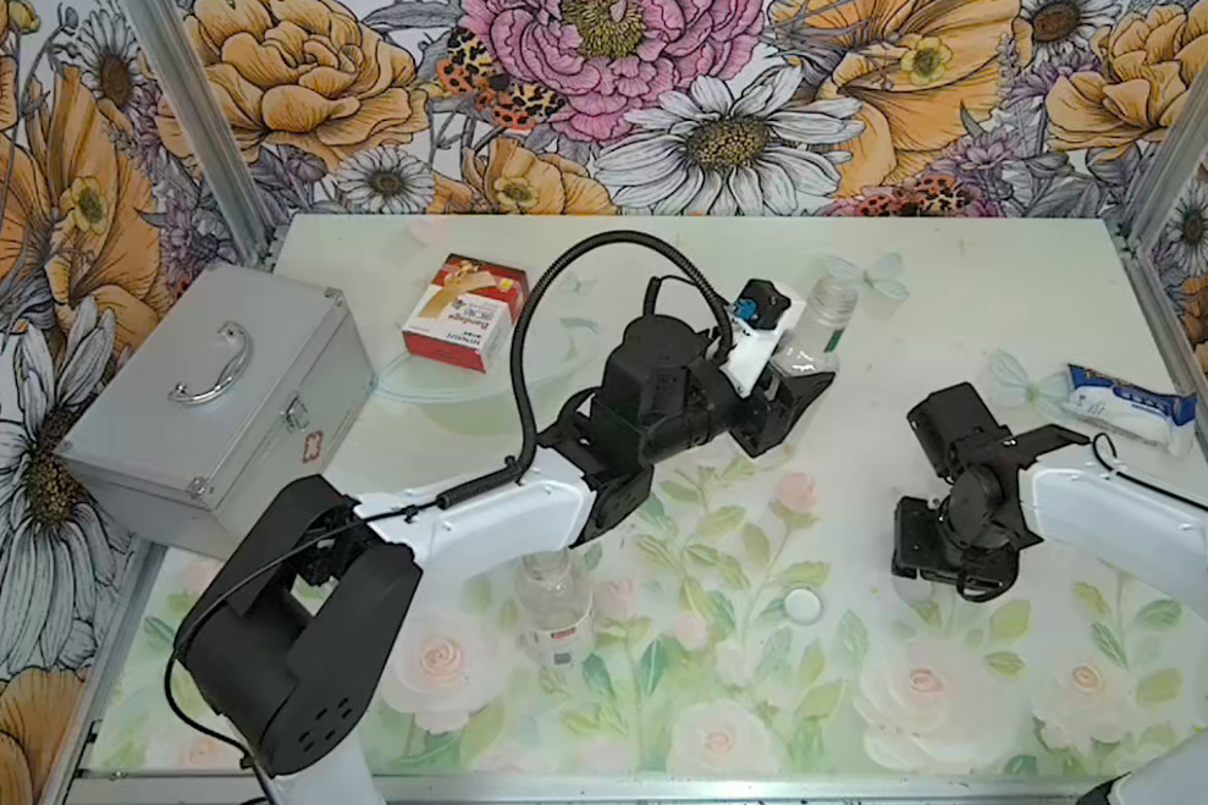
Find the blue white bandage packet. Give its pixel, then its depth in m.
(1164, 418), 1.016 m
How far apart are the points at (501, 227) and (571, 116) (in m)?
0.20
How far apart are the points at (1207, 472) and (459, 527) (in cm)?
86.5
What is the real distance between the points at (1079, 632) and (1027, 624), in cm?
4.8
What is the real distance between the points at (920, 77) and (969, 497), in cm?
58.1
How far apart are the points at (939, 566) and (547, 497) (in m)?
0.40
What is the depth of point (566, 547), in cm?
64.7
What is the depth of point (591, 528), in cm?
66.3
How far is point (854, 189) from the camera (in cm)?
124.4
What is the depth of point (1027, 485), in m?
0.65
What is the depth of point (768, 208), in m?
1.27
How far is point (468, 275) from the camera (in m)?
1.13
